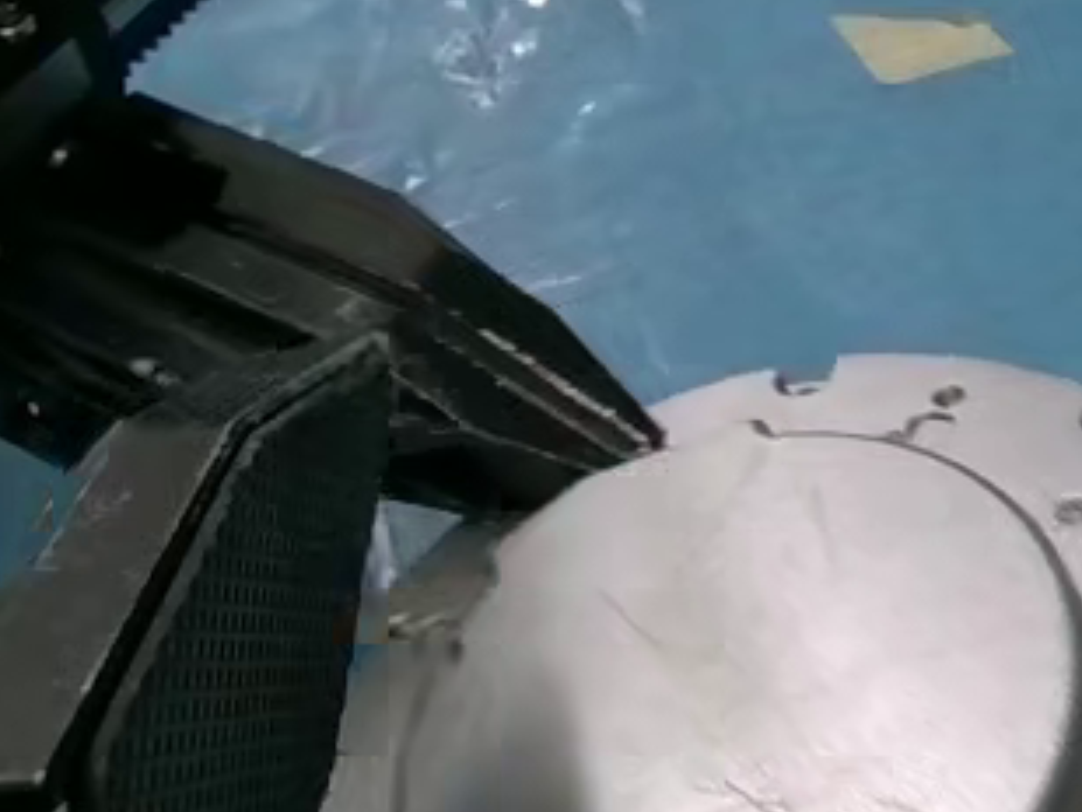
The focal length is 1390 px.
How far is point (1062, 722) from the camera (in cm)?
9.4
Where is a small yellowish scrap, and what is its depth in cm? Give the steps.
Location: (919, 47)
Endpoints: (849, 47), (1010, 47)
Apparent span = 1010 - 849 = 161 px
Real span ≈ 3.0 cm
Depth = focal length · real span / apparent span = 1390 · 3.0 / 161 = 25.9 cm
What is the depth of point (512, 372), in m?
0.131
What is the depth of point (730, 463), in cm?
12.2
